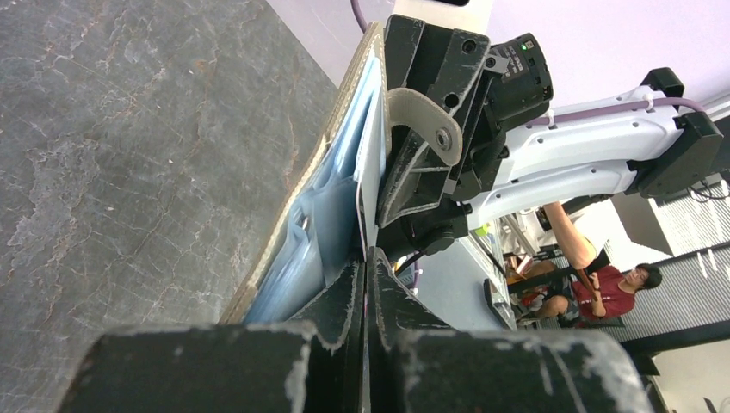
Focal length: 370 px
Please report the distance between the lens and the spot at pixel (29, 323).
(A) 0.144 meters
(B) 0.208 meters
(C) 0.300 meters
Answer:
(B)
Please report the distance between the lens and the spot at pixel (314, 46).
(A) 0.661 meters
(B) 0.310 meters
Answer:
(A)
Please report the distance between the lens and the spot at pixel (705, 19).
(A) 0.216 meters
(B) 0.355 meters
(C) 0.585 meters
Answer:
(C)
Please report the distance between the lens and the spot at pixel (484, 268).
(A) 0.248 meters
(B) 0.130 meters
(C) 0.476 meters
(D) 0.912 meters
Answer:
(D)
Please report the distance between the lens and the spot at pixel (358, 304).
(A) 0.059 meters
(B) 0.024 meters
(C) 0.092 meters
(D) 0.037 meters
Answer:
(C)
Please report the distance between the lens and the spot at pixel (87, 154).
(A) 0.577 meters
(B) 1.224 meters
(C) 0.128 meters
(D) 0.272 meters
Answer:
(D)
